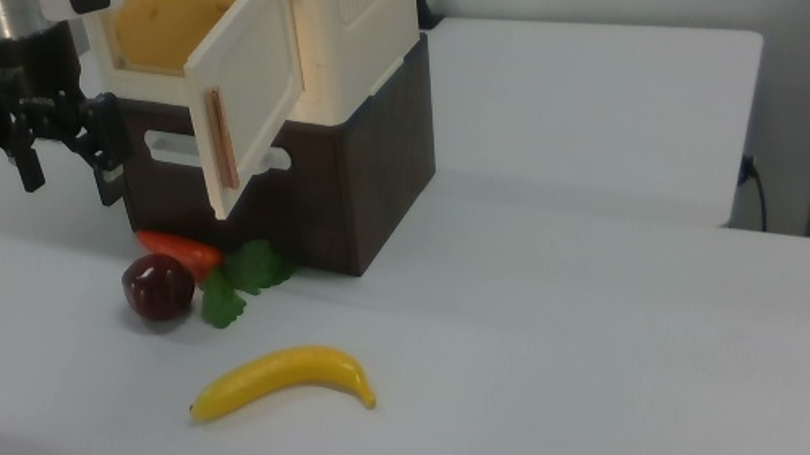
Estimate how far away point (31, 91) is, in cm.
81.4
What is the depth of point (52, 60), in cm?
81.0
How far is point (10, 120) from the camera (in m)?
0.909
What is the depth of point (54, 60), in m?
0.811
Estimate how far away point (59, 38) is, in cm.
81.1
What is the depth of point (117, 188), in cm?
87.8
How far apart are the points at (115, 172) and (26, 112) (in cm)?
9.2
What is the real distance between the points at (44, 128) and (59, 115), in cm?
2.7
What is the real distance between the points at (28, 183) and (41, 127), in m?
0.077
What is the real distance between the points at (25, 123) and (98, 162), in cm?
7.4
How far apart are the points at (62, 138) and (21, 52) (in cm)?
8.6
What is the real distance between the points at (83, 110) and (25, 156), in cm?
10.6
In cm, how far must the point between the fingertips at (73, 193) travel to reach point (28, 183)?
4.6
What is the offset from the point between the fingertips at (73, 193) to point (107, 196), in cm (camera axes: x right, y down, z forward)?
3.8, 0.4, -3.3
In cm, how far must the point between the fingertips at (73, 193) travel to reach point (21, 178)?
5.2
